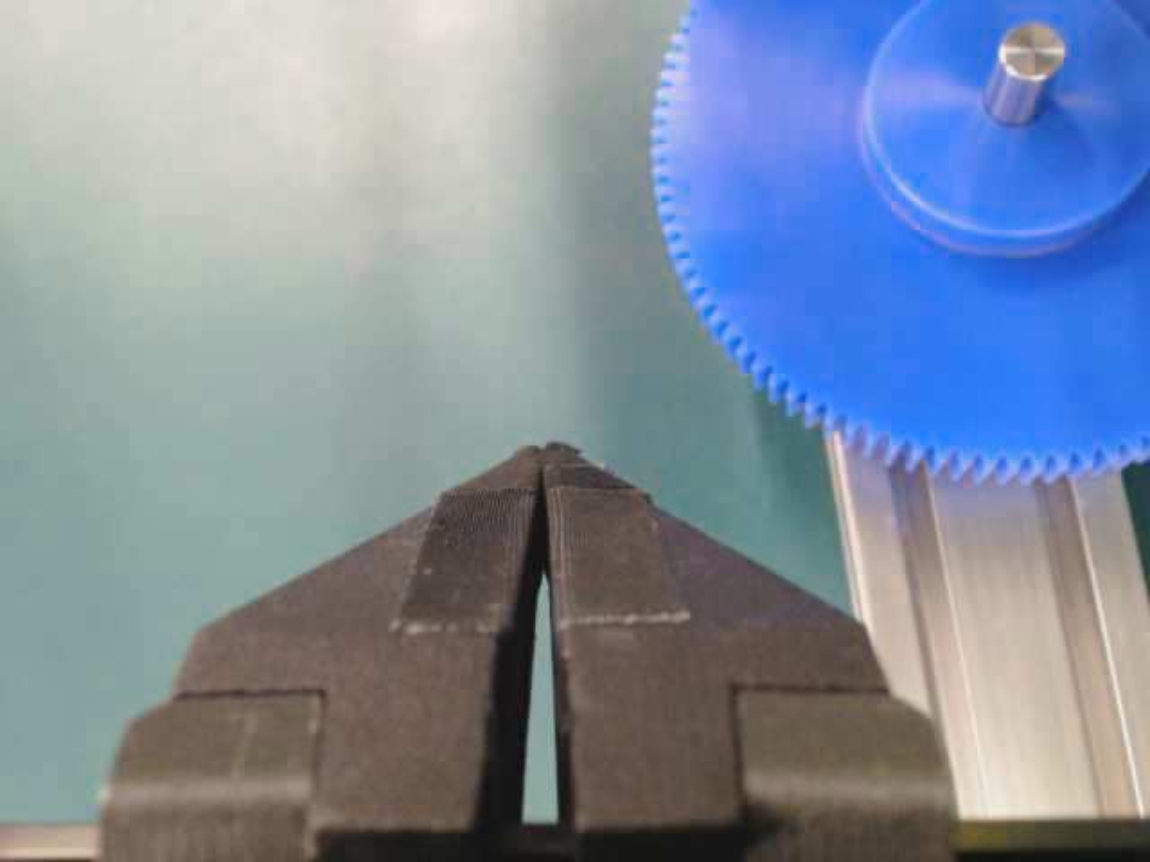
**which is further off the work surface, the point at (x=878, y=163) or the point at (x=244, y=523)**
The point at (x=878, y=163).

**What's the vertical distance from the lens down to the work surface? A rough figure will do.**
29 cm.

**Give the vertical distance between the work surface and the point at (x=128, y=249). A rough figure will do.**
0 cm.

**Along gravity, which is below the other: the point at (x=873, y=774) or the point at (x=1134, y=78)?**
The point at (x=1134, y=78).

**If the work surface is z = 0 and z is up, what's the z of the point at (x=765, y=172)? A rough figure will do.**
5 cm.

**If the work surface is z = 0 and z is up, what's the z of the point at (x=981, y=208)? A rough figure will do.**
6 cm.

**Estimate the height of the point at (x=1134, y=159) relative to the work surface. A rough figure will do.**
6 cm.

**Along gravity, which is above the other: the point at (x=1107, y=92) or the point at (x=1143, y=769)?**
The point at (x=1107, y=92).

